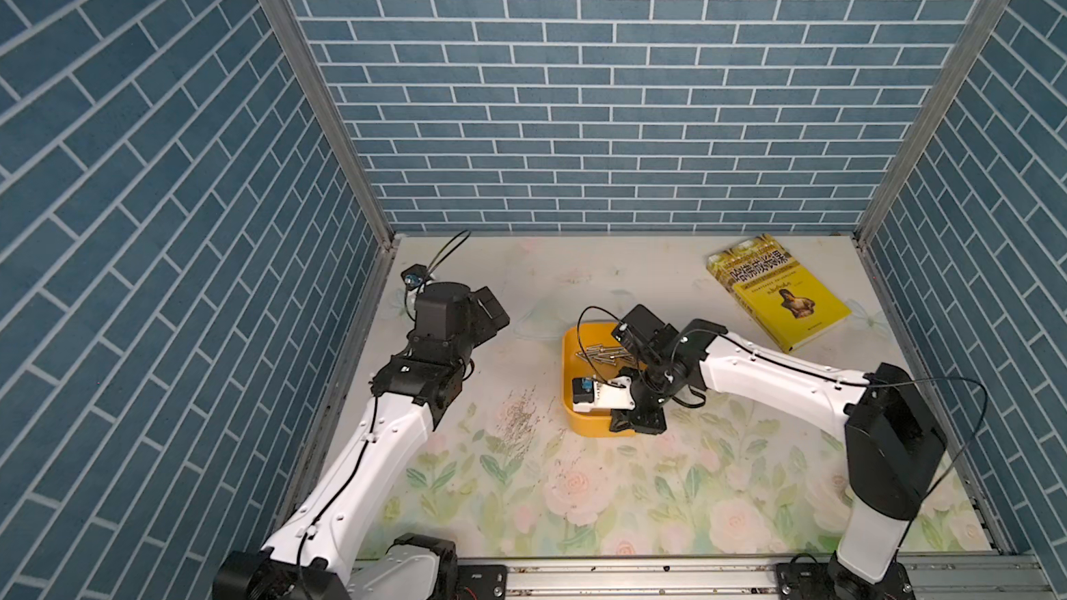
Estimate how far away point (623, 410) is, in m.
0.74
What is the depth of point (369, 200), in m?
1.16
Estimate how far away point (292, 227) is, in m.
0.90
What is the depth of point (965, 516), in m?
0.83
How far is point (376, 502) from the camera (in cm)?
47.5
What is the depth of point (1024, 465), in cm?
80.4
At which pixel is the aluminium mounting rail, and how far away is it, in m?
(649, 591), 0.766 m
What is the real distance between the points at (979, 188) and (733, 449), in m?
0.64
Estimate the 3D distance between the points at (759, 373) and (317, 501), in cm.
45.0
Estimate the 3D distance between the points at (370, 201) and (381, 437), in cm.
80.9
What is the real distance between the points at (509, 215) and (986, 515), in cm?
112.2
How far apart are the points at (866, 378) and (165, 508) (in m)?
0.85
